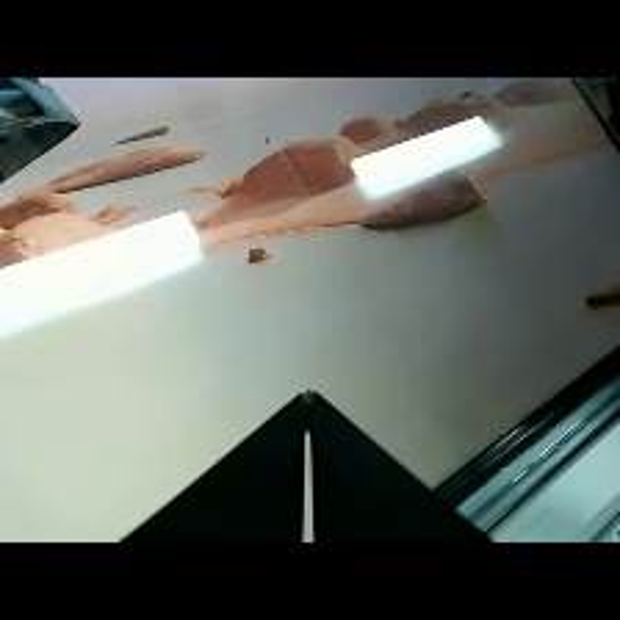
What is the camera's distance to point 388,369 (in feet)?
2.347

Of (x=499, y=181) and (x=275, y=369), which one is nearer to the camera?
(x=275, y=369)

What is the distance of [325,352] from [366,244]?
153 millimetres

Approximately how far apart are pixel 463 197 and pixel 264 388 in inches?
15.77

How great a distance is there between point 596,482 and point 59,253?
64.1 centimetres

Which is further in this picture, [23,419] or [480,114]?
[480,114]

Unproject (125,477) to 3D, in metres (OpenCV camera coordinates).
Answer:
(-0.139, 0.133, 0.564)

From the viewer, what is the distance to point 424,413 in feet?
2.338

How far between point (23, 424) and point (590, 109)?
96.7cm

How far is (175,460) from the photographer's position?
586 mm

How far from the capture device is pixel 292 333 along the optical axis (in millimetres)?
682

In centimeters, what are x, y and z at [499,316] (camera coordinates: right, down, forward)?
(25.6, -0.5, 81.0)

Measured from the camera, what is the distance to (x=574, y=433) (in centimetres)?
78.6

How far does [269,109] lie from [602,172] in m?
0.544

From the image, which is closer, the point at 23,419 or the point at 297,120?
the point at 23,419

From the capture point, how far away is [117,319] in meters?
0.614

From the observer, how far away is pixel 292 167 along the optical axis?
30.17 inches

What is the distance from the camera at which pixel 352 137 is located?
0.824m

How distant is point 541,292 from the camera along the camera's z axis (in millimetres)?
856

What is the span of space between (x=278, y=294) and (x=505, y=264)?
330mm

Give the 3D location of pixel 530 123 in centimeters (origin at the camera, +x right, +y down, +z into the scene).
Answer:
(35.5, -29.2, 98.0)
